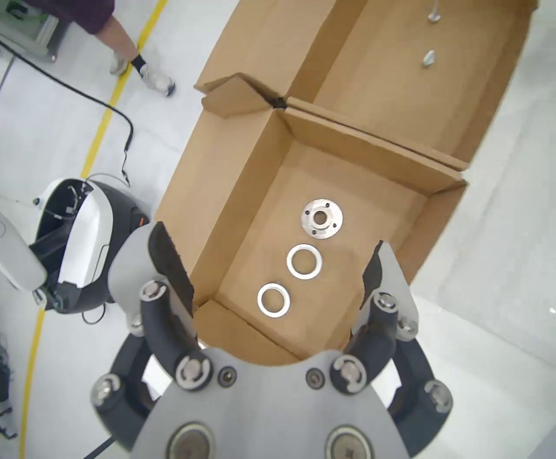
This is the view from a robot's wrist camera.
[request] Tell me if pixel (77, 232) is farther away than the flanged disc @ (322, 219). (yes/no)
[reply] Yes.
[request] Tell me if pixel (405, 216) is farther away than pixel (102, 76). (yes/no)
[reply] No.
[request] Give the depth of pixel (356, 58) relative to the camera. (Unit: mm) Just the number.
[reply] 288
